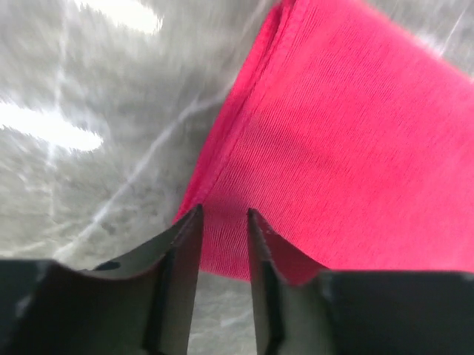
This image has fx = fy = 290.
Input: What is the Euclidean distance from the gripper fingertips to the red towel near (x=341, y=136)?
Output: 8.2 cm
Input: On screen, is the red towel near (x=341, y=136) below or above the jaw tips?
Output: above
